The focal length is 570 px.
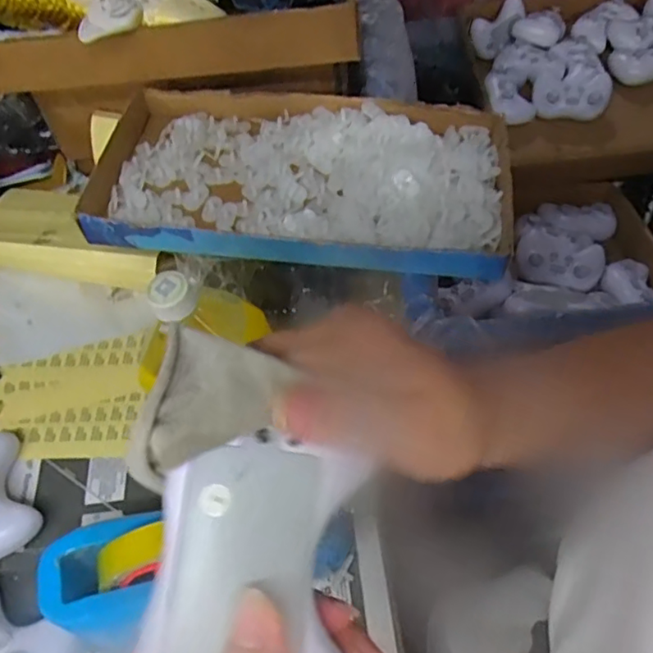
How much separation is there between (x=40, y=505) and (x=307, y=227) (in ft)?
1.129

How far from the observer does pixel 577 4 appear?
1.041m

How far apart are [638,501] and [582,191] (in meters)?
0.796

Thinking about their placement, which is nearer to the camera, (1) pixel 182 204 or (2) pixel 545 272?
(1) pixel 182 204

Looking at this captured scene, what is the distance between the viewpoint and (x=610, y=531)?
0.200 metres

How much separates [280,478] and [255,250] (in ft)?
1.074

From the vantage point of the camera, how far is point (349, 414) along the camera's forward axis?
0.601ft

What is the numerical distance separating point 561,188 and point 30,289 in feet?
2.482

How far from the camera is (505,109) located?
89.9 centimetres

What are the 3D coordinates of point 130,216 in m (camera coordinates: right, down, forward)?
(-0.180, -0.101, 0.523)

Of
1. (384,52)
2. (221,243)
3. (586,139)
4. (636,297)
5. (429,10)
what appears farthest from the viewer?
(429,10)

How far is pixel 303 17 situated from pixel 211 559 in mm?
478

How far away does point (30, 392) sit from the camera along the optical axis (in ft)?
1.888

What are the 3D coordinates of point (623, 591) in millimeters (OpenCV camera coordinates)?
(96, 86, 185)

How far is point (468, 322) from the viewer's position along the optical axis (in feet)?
1.515

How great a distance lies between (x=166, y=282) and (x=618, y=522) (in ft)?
0.934

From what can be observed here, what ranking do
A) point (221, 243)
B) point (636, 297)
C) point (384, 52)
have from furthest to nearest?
point (636, 297), point (384, 52), point (221, 243)

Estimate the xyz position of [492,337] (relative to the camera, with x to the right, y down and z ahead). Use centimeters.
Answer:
(13.1, 0.9, 45.0)

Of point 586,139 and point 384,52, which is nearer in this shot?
point 384,52

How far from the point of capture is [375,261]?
476 millimetres

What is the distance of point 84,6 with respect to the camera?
1.687 ft

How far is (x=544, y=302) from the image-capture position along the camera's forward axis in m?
0.686
